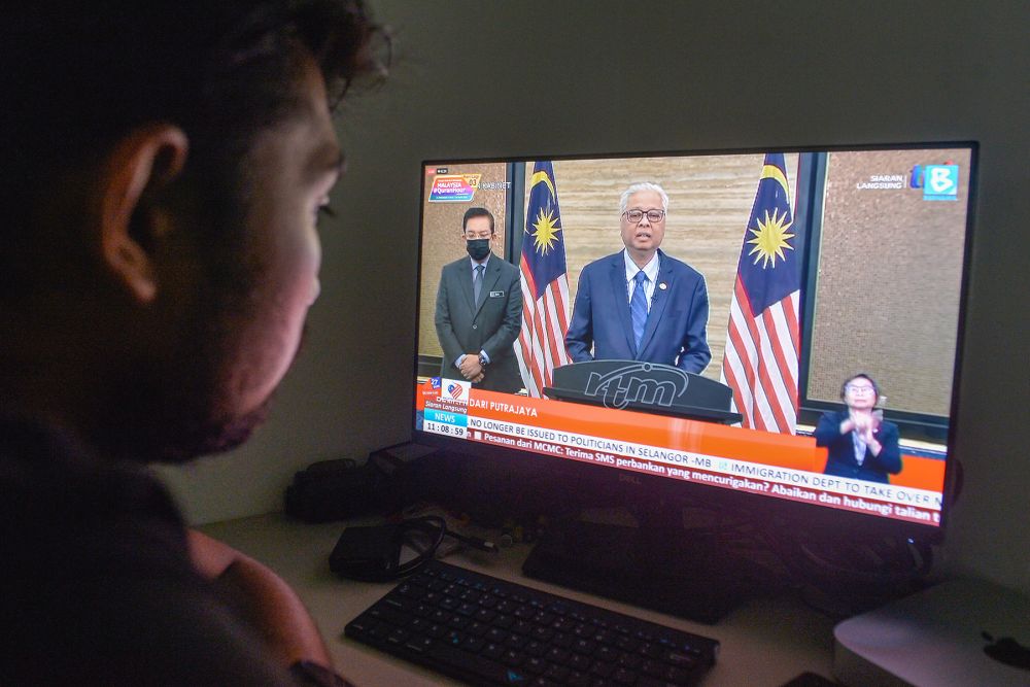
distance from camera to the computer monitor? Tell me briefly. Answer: Somewhere near 894 millimetres.
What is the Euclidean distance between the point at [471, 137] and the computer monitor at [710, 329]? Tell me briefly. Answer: Straight line: 432 millimetres.
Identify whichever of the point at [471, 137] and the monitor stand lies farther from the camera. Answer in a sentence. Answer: It's the point at [471, 137].
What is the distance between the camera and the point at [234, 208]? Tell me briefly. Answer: 560 millimetres from the camera.
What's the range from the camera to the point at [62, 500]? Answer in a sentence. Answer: I'd estimate 459 millimetres.
